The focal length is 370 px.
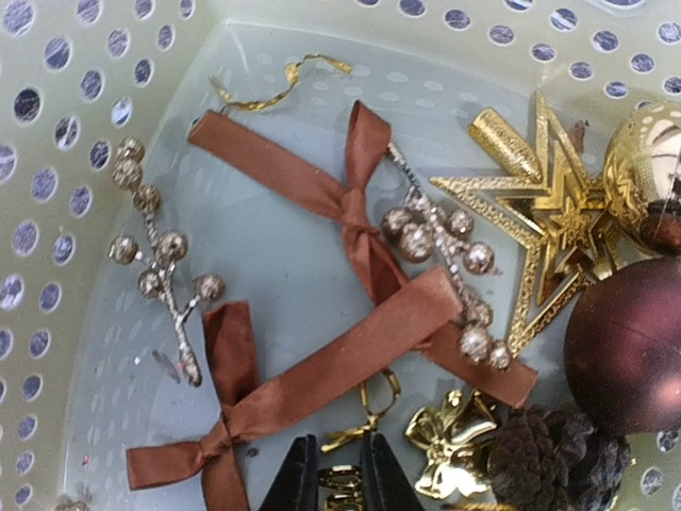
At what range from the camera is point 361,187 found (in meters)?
0.10

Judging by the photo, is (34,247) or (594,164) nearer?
(34,247)

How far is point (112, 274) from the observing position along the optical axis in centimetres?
10.6

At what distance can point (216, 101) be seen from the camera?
113mm

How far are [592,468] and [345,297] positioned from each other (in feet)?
0.26

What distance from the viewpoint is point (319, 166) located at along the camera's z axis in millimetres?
107

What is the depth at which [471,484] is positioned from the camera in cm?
8.7

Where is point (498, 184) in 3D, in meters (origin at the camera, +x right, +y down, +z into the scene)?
(0.050, -0.021, 0.100)

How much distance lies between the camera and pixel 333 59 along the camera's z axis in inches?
4.45

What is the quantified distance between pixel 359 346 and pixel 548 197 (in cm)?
7.4

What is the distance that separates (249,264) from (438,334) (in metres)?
0.06

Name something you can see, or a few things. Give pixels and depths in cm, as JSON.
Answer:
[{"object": "pale green basket", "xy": [64, 213], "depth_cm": 8.4}, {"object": "small gold trinket", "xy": [341, 478], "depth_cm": 8.8}]

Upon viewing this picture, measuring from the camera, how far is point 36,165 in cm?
6.9

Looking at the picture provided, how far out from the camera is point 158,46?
9.5cm

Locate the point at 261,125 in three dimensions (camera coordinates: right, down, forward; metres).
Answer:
(-0.022, -0.042, 0.111)

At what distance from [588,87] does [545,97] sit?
0.057 ft

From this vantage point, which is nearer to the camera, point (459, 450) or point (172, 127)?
point (459, 450)
